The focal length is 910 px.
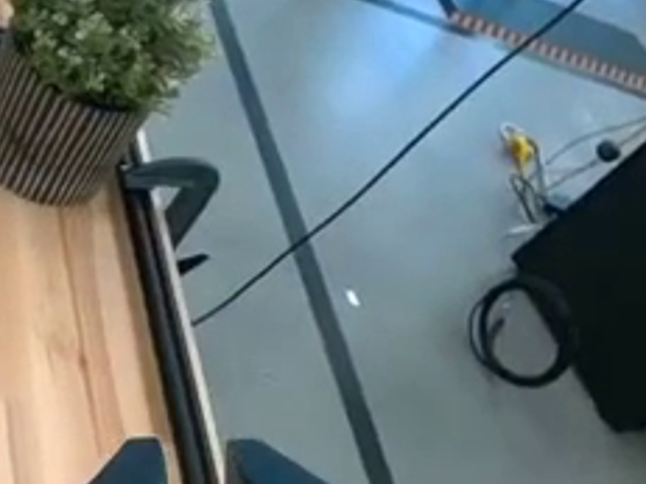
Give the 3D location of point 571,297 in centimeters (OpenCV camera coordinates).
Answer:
(69.0, 17.0, 282.3)

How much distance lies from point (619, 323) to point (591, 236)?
0.834ft

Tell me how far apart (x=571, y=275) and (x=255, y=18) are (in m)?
1.336

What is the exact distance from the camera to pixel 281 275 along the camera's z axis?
2371 millimetres

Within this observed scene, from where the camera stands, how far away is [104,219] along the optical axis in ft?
2.585

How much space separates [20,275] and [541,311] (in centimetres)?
233.7

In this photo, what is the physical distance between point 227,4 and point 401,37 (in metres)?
0.871

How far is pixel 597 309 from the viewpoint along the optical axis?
9.115 feet

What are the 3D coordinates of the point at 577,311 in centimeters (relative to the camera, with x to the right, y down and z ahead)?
(70.3, 20.9, 281.1)

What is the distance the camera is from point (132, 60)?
66.9 centimetres

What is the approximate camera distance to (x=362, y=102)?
10.666 feet

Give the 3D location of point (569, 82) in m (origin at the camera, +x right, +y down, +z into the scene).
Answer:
(1.048, -0.695, 4.435)

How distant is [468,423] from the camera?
7.937 ft

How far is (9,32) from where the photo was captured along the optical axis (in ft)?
2.225

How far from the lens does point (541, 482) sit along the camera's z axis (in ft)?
7.970

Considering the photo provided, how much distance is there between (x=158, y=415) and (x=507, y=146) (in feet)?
10.219

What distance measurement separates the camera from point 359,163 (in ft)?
9.753

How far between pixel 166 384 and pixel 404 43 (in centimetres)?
319.6
